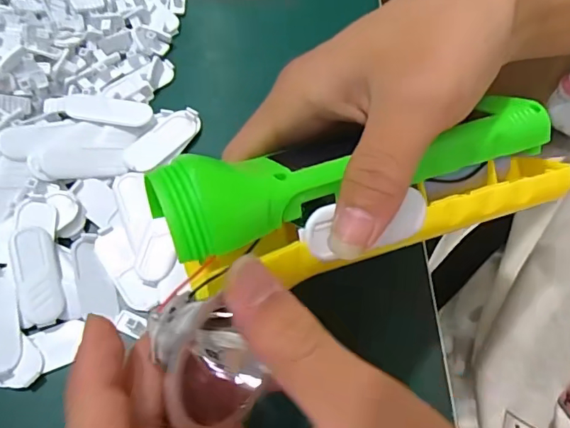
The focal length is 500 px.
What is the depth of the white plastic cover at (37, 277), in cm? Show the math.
Opposite edges: (28, 227), (46, 326)
Physical size ≈ 5.0 cm
Size in pixels = sqrt((46 - 28)^2 + (326 - 227)^2) = 101 px
Distance from the camera = focal length * physical size / size in pixels = 500 * 5.0 / 101 = 24.8 cm
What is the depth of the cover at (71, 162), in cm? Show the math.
Opposite edges: (28, 165), (124, 160)
Physical size ≈ 5.3 cm
Size in pixels = sqrt((124 - 28)^2 + (165 - 160)^2) = 96 px
Distance from the camera = focal length * physical size / size in pixels = 500 * 5.3 / 96 = 27.6 cm
